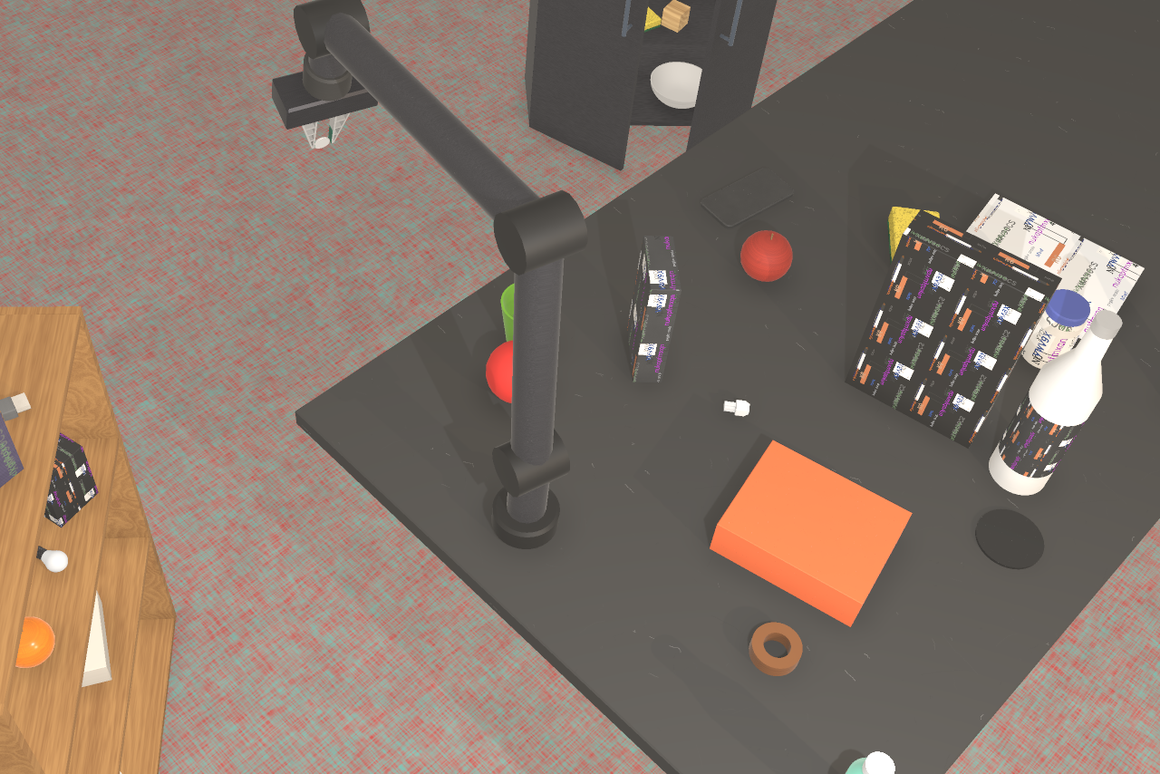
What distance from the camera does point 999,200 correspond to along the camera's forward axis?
2.02 meters

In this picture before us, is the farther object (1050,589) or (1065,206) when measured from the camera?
(1065,206)

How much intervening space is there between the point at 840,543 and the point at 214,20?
2.67 meters

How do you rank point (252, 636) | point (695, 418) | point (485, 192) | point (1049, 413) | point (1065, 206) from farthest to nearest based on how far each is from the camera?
point (252, 636) > point (1065, 206) > point (695, 418) > point (1049, 413) > point (485, 192)

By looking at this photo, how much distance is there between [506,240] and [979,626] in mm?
770

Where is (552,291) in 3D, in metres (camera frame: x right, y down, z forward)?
(-0.027, -0.093, 1.294)

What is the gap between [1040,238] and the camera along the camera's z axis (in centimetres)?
197.9

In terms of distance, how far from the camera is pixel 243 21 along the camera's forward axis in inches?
141.87

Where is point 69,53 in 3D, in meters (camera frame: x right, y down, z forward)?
(-1.327, -0.866, 3.459)

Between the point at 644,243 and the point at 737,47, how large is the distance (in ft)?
5.34

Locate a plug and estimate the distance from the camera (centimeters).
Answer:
[737, 407], 174.8 centimeters

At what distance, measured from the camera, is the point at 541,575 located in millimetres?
1581

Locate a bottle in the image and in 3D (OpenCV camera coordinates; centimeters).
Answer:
(1053, 411), at (56.5, 3.0, 158.9)

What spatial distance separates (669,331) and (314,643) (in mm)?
1141

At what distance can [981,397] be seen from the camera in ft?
5.52

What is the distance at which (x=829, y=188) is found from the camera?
6.722 ft

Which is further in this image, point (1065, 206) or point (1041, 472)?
point (1065, 206)

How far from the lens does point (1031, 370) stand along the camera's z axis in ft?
6.08

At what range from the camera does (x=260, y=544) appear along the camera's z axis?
2.61m
